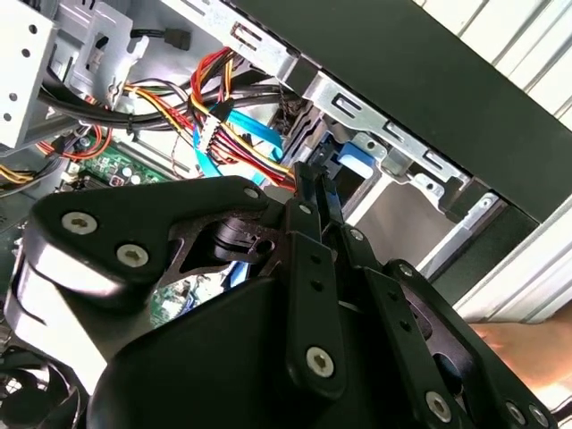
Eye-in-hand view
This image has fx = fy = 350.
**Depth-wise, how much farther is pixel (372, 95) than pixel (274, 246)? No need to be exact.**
20 millimetres

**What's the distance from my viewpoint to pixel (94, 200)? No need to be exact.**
79 millimetres

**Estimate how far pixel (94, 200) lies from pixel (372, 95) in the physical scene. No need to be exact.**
104 millimetres

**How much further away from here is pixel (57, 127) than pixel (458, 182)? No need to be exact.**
96 millimetres

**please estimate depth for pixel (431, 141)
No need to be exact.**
143 millimetres

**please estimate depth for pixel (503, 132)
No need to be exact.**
141 millimetres

